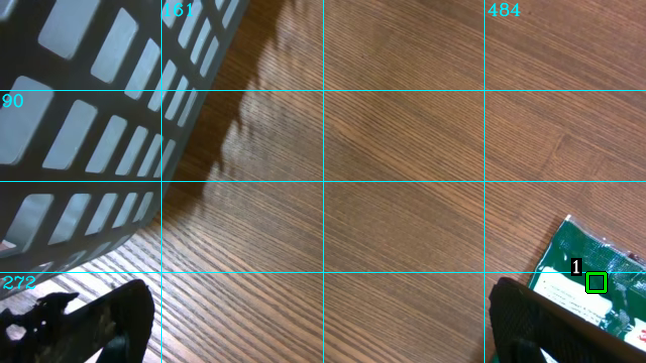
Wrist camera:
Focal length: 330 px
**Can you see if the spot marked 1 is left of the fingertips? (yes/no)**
no

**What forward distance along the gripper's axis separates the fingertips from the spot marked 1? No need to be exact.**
13 cm

